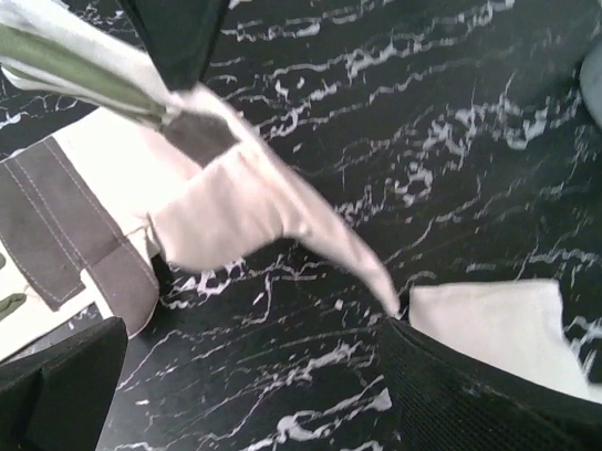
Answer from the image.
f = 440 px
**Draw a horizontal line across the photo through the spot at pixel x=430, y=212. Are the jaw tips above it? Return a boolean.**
false

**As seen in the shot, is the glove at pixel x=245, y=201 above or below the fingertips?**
above

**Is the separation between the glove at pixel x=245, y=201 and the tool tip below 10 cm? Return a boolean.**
true

